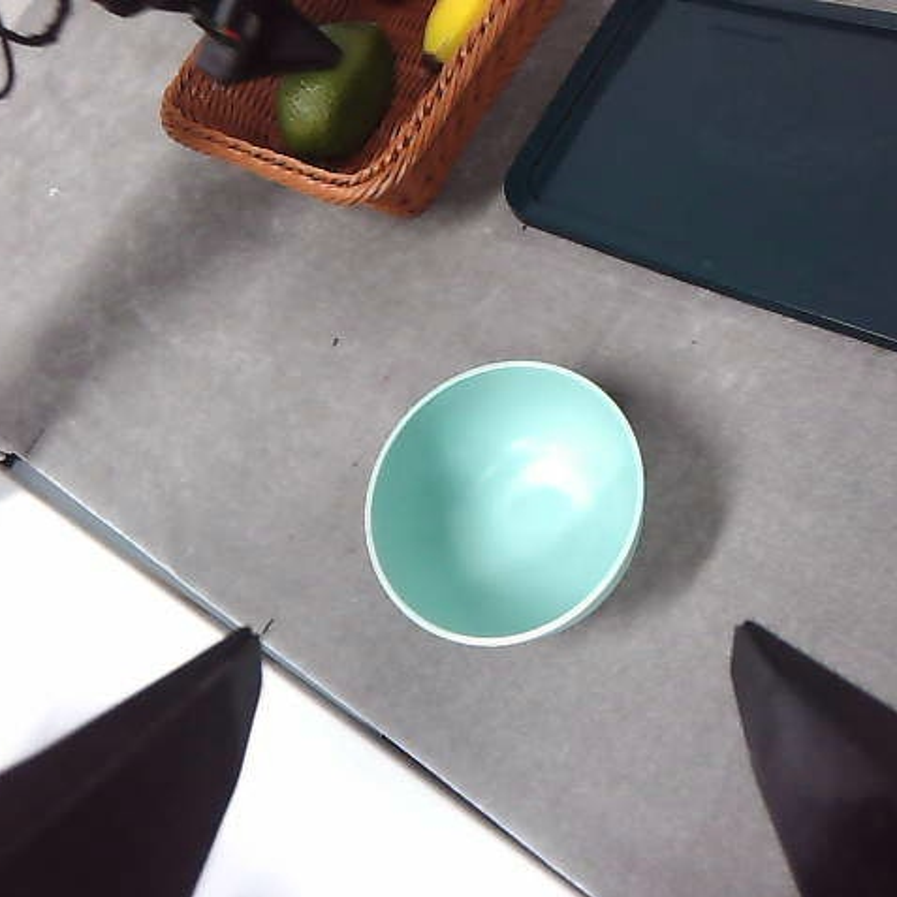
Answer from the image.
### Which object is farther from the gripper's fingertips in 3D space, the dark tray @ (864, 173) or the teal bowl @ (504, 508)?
dark tray

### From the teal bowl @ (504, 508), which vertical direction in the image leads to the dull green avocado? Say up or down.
up

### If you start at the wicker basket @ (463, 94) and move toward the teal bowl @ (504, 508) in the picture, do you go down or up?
down

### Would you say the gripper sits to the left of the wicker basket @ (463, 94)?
No

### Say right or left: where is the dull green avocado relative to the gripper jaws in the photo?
left

